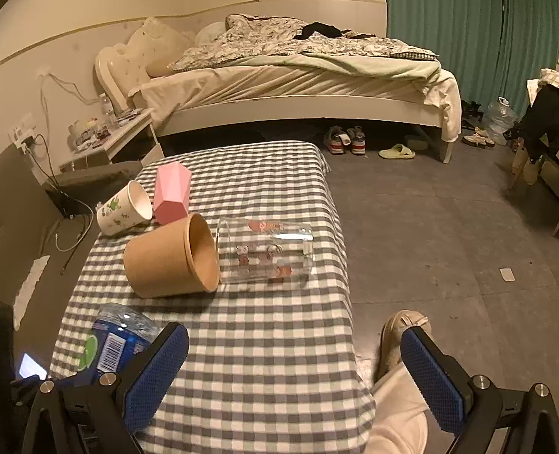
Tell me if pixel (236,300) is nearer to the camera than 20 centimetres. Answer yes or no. no
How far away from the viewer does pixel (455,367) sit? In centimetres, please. 6.4 centimetres
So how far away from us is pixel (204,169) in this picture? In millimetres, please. 469 millimetres
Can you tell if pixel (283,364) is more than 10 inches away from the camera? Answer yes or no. no
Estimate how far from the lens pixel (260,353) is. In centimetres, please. 22.0 centimetres
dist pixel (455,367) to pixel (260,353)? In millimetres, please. 189 millimetres
